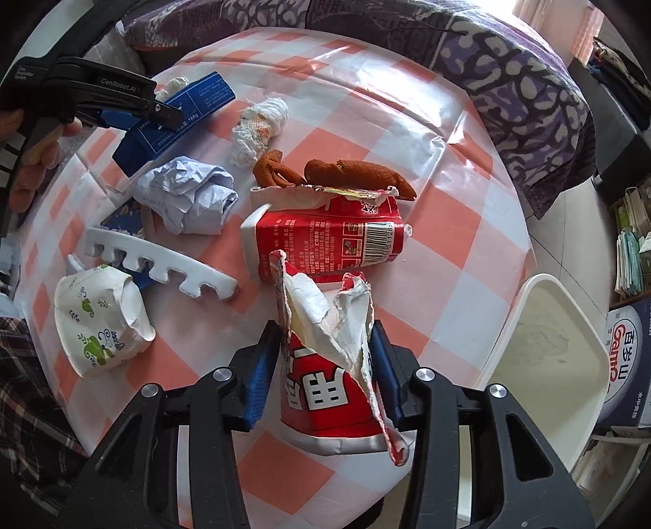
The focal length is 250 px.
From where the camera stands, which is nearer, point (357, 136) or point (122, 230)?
point (122, 230)

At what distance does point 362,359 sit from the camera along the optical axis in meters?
0.090

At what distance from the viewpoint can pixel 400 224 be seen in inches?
5.57

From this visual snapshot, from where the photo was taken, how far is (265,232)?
0.131 m

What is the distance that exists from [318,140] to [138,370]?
247 millimetres

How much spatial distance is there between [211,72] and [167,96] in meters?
0.086

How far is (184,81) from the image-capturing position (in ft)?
0.683

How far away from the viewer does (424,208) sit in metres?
0.180

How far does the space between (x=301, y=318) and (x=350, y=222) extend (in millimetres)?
66

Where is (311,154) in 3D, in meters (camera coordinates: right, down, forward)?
(-0.012, -0.095, 0.199)

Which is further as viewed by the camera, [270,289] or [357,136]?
[357,136]

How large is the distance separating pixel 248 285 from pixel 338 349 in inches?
3.83

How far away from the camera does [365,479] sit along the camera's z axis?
122 millimetres

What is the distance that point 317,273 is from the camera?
142 millimetres

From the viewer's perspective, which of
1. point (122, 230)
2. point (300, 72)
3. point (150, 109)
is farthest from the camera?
point (300, 72)

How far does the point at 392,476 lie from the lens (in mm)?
122

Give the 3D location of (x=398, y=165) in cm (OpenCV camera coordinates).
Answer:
(6.1, -8.4, 19.3)

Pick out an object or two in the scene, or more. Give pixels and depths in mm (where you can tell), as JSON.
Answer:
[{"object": "white bin", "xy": [545, 366]}, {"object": "torn red paper cup", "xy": [330, 387], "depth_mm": 84}, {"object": "white toothed plastic strip", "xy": [163, 261], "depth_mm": 146}, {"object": "crushed floral paper cup", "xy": [102, 326]}]
